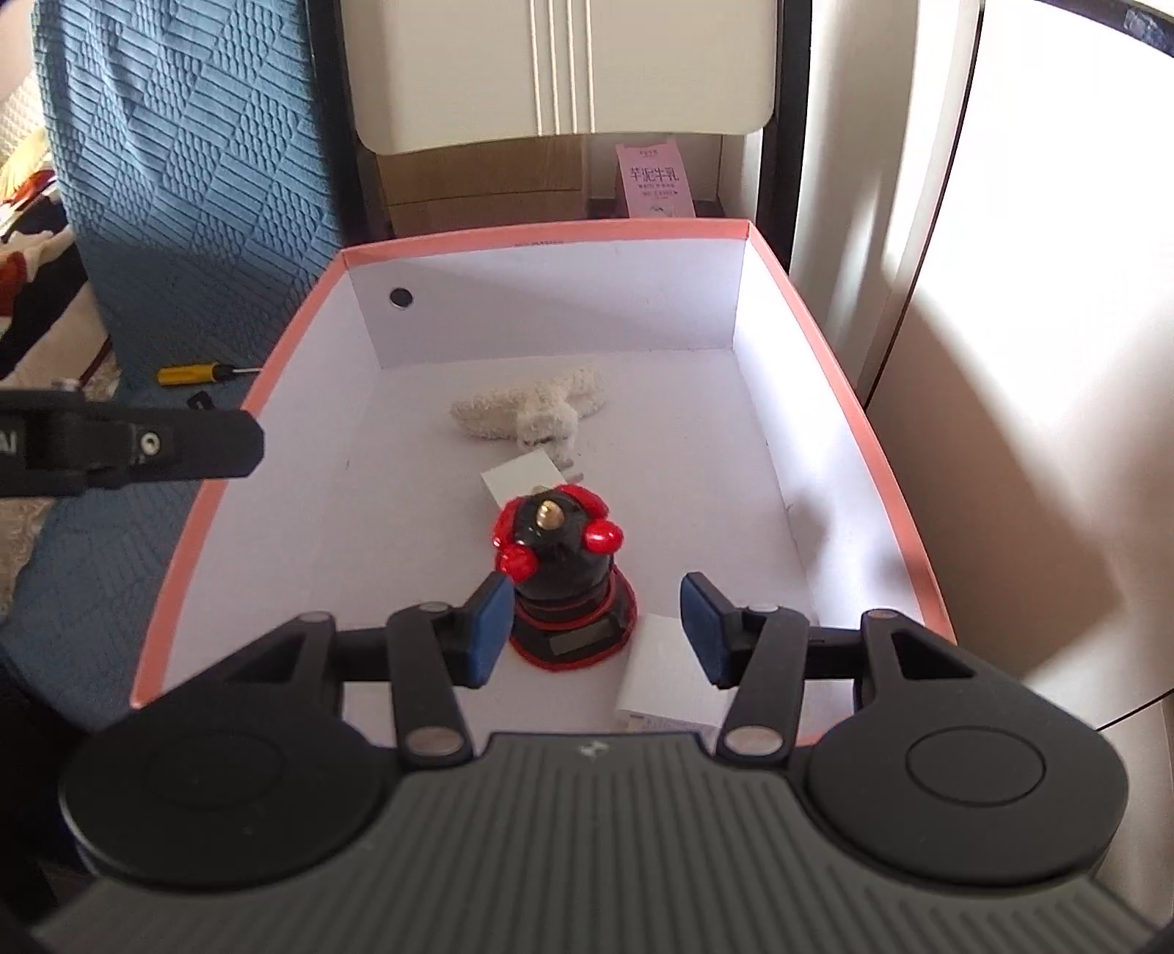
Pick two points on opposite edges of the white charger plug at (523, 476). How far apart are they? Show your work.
Physical size ≈ 4.1 cm
Opposite edges: (489, 492), (553, 464)
Size in the image = sqrt((553 - 489)^2 + (492 - 464)^2) = 70 px
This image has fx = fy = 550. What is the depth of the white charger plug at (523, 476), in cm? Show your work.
Distance = focal length * physical size / size in the image = 550 * 4.1 / 70 = 32.2 cm
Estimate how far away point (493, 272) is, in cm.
35.3
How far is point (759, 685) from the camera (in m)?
0.069
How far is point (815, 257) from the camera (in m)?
0.566
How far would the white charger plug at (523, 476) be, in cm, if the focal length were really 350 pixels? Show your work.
Distance = focal length * physical size / size in the image = 350 * 4.1 / 70 = 20.5 cm
